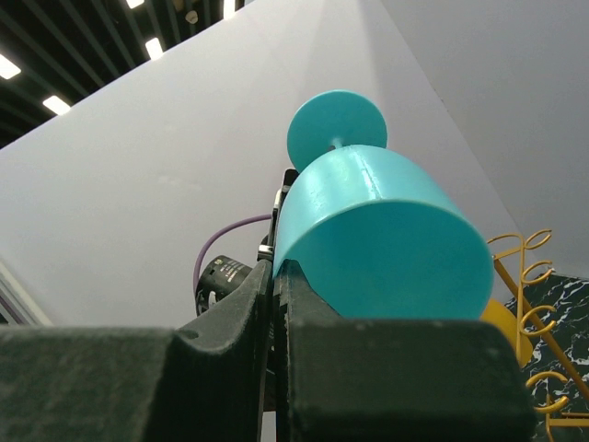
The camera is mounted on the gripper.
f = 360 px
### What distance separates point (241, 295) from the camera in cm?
Approximately 10.0 cm.

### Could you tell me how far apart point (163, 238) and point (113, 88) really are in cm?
Approximately 33.4 cm.

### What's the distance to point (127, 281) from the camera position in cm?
Approximately 77.3 cm.

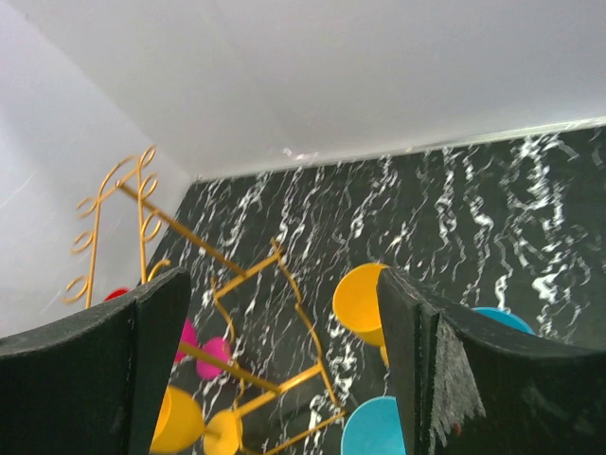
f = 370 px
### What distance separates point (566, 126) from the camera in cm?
Approximately 61.2 cm.

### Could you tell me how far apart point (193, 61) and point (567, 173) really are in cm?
Approximately 71.2 cm.

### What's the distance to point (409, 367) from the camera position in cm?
Approximately 10.9 cm.

